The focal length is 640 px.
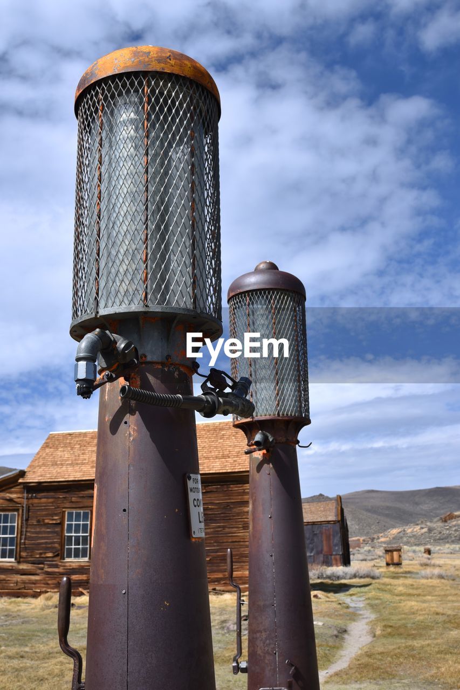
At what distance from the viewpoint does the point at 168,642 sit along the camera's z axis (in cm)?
353

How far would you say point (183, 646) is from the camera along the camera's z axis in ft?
11.7

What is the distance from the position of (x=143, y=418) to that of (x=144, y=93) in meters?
2.14

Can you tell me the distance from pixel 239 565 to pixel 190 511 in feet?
55.3

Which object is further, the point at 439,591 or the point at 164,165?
the point at 439,591

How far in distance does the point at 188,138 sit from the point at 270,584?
5.34 meters

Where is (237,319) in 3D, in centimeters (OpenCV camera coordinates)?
(10, -34, 871)

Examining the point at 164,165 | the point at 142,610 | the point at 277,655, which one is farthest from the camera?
the point at 277,655

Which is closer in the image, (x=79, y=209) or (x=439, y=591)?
(x=79, y=209)

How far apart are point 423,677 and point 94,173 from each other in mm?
9129

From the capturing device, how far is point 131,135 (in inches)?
166

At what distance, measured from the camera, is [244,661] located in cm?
752

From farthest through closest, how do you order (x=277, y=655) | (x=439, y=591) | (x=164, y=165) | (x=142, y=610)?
1. (x=439, y=591)
2. (x=277, y=655)
3. (x=164, y=165)
4. (x=142, y=610)

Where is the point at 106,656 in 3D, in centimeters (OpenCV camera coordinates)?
(-68, 172, 354)

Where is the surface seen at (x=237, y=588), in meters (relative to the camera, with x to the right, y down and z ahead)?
(0.07, 2.24, 5.91)

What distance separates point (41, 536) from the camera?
68.4 feet

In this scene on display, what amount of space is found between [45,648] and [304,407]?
7919 mm

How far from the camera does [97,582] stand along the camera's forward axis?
371cm

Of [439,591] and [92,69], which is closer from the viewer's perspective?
[92,69]

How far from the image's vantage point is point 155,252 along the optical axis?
13.4ft

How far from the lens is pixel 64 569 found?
2041 cm

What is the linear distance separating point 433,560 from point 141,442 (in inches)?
1419

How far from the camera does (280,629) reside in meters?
7.34
